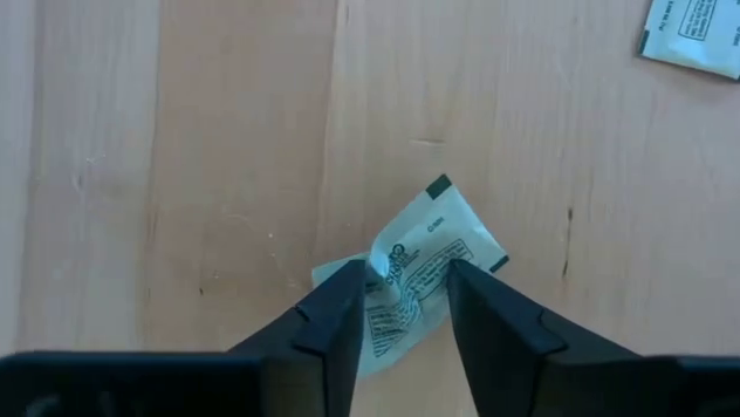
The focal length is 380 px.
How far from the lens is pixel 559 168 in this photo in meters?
0.102

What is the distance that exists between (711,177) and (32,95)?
184 millimetres

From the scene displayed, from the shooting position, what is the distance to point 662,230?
10.4cm

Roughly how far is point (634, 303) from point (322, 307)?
0.090m

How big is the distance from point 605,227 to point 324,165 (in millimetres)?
79

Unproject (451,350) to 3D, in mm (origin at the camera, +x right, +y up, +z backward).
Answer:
(23, -40, -106)

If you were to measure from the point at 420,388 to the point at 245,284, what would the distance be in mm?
58

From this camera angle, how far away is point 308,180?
0.335 feet

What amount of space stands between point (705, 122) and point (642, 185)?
24 millimetres

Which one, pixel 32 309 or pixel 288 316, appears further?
pixel 32 309

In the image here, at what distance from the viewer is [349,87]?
10.0 cm

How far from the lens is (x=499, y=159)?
102 mm

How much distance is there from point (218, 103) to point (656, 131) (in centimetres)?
11.8

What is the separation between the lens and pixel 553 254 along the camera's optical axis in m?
0.104

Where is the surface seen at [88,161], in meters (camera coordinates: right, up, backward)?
(-0.075, 0.013, -0.101)

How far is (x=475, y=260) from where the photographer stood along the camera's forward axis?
98 millimetres

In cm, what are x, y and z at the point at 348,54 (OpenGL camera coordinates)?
(-0.6, 4.0, -9.9)

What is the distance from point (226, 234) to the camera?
103 mm

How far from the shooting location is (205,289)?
10.5 centimetres

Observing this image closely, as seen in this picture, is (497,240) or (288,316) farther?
(497,240)
